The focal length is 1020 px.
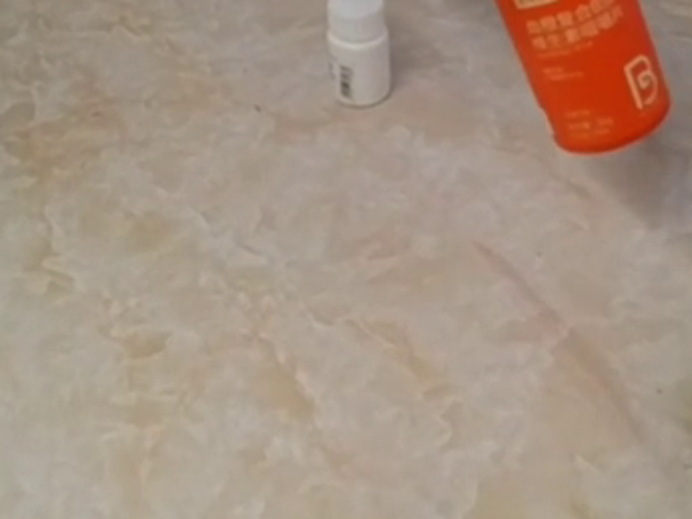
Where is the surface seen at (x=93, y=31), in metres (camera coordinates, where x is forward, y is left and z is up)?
(0.629, 0.161, 0.144)

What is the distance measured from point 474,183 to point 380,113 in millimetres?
76

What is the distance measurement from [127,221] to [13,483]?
0.499 feet

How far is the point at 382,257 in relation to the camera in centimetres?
46.9

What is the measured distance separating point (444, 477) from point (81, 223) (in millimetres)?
228

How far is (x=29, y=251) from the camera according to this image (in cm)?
49.0

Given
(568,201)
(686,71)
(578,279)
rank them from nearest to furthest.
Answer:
1. (578,279)
2. (568,201)
3. (686,71)

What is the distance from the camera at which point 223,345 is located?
440 millimetres

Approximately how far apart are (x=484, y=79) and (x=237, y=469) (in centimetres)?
27.5

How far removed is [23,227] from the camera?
50.4 centimetres

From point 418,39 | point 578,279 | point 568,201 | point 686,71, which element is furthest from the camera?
point 418,39

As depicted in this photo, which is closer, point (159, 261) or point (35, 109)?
point (159, 261)

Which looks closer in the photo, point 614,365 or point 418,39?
point 614,365

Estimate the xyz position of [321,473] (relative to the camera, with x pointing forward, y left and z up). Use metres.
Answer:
(0.390, 0.009, -0.082)

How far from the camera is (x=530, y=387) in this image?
41.1 centimetres

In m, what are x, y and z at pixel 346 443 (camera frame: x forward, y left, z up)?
(0.399, 0.000, -0.072)

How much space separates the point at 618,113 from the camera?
39.6cm

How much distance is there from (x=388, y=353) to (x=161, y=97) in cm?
22.9

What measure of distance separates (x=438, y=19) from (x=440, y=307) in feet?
0.766

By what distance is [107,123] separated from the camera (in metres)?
0.559

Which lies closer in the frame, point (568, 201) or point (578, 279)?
point (578, 279)

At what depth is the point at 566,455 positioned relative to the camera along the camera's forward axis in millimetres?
386

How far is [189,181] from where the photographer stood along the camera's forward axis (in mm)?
518
